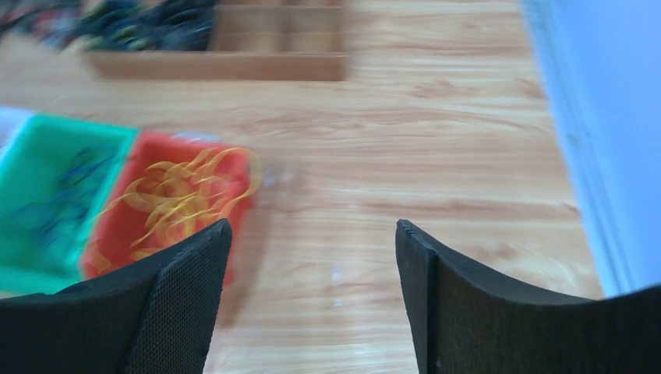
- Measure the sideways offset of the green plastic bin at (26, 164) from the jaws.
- 31.2 centimetres left or so.
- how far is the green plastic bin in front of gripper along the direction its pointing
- Looks like 16.0 centimetres.
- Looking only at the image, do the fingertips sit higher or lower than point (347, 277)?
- In the image, the fingertips appear higher than point (347, 277).
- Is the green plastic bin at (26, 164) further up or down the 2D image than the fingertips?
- The green plastic bin at (26, 164) is further up in the 2D image.
